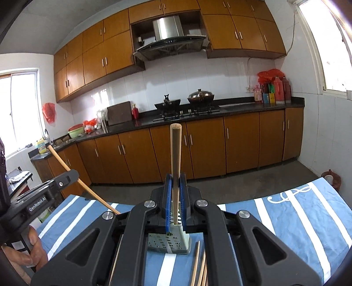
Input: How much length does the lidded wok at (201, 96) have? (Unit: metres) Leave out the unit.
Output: 0.29
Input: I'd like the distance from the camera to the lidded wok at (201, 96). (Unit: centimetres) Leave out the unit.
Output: 141
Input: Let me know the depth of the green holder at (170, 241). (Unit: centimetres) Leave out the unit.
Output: 23
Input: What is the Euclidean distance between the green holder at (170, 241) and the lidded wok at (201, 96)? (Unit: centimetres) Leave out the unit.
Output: 140
